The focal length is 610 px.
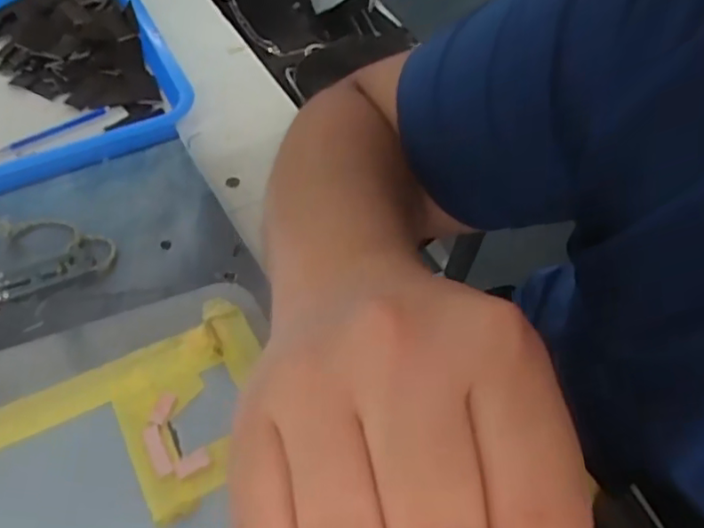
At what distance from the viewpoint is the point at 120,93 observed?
0.542m

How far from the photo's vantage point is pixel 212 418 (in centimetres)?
35.2

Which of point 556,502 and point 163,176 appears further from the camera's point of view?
point 163,176

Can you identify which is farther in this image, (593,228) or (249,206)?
(249,206)

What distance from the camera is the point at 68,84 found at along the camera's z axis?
1.753ft

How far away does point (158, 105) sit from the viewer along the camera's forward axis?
525mm

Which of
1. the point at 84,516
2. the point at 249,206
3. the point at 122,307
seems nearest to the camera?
the point at 84,516

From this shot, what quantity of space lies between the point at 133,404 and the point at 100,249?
0.396ft

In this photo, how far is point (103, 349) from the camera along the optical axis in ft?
1.216

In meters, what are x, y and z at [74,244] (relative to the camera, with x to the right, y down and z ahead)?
(-0.197, -0.014, 0.411)

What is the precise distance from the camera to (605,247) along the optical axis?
31.2 cm

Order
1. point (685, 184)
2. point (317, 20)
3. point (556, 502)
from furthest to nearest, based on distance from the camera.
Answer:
point (317, 20) → point (685, 184) → point (556, 502)

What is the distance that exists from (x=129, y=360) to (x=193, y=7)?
423 mm

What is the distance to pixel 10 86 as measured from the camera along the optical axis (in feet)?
1.727

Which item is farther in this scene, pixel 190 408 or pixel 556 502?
pixel 190 408

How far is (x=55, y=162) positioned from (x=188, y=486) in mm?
279

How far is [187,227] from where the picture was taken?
17.31 inches

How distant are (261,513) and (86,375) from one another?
0.262 m

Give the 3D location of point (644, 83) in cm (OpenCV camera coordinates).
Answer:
(11.4, -7.2, 25.4)

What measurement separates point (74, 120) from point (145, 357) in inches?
10.00

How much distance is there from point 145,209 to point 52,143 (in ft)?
0.363

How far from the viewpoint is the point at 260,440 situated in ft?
0.504

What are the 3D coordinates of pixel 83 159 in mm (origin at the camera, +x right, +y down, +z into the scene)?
(-213, -83, 460)
